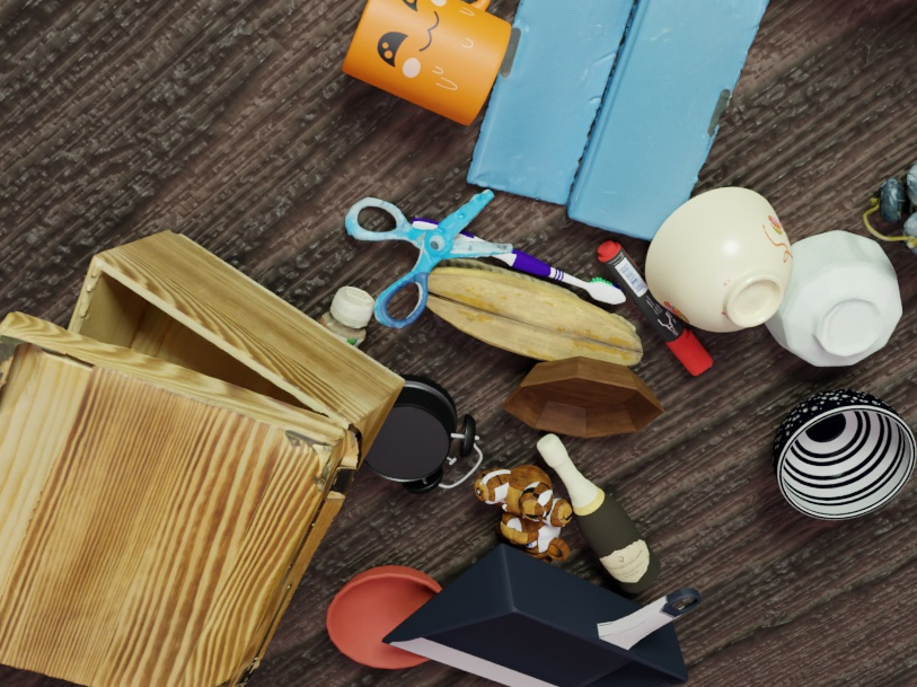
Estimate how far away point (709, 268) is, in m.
0.77
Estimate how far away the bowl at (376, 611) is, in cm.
99.5
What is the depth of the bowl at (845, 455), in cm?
91.3
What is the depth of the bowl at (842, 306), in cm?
85.3
